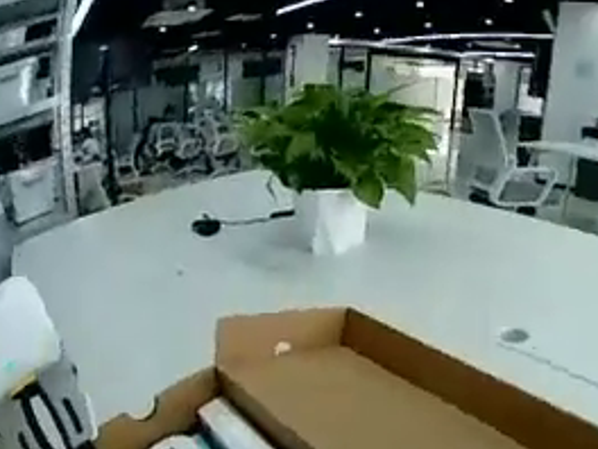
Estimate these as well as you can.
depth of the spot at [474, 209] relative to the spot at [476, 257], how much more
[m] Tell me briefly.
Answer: The spot at [474, 209] sits 0.38 m further back.
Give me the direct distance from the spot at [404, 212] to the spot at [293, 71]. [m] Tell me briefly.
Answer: Estimated: 6.45 m.
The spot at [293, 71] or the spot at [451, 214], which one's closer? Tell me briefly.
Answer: Should be the spot at [451, 214].
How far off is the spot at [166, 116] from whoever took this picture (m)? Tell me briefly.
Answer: 6.68 m or so.
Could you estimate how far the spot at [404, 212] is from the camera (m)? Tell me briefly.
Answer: Estimated at 1.26 m.
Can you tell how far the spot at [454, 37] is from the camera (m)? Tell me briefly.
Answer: Depth: 6.39 m.
